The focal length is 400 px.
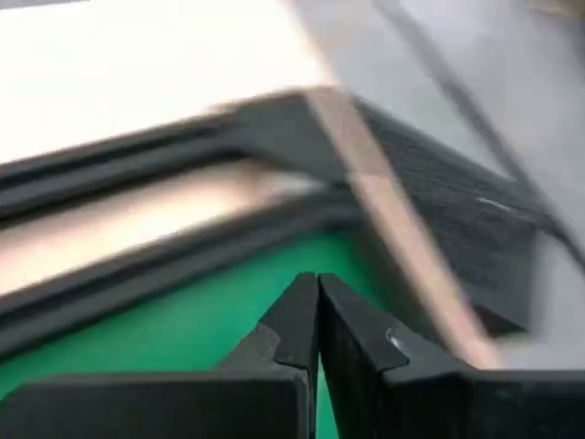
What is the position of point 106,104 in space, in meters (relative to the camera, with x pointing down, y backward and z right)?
(-0.053, -0.179, -0.086)

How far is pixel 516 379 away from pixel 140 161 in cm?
16.2

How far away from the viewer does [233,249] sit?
0.573ft

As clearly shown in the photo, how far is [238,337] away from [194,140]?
91 mm

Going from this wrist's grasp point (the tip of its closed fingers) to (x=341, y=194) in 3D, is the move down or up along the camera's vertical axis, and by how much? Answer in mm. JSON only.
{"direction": "up", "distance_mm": 33}

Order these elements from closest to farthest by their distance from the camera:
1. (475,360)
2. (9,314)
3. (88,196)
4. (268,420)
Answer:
(268,420) → (9,314) → (88,196) → (475,360)

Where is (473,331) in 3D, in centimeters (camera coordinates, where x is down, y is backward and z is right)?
(5.7, -20.2, 9.2)

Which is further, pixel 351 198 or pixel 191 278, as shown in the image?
pixel 351 198

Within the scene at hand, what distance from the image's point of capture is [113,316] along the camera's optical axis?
0.161 meters

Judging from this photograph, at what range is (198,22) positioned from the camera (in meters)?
0.211

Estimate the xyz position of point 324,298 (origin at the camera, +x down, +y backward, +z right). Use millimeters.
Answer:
(18, -89, 7)

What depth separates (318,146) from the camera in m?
0.196

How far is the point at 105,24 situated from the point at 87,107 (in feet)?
0.169

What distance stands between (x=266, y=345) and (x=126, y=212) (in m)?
0.126

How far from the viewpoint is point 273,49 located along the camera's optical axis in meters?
0.222

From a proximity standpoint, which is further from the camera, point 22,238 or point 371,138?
point 371,138

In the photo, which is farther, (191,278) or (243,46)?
(243,46)

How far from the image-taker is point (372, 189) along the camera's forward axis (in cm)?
20.4

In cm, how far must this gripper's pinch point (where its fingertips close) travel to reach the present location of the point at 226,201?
8.8

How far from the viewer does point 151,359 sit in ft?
0.531

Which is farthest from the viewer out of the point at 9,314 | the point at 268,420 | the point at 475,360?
the point at 475,360

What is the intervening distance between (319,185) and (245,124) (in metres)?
0.046

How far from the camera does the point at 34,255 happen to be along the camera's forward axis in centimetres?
15.4

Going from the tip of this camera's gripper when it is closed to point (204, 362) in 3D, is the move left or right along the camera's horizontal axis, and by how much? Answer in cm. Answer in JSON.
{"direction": "left", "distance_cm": 4.5}

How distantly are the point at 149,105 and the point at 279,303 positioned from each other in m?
0.138

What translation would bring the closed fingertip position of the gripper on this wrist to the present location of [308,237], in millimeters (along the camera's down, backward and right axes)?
(-11, -87, 2)

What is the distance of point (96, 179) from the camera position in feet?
0.523
